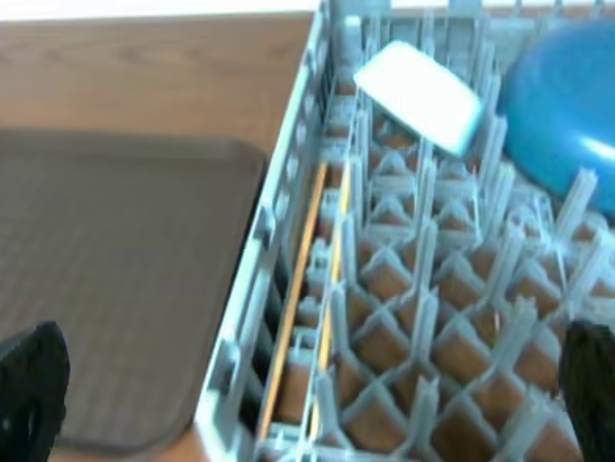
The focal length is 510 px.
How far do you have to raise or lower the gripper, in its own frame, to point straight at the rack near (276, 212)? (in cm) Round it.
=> down by 10
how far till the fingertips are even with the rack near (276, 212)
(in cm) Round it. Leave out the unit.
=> 24
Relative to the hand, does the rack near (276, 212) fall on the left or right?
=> left
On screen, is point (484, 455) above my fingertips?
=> no
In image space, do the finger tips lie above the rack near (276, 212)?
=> no
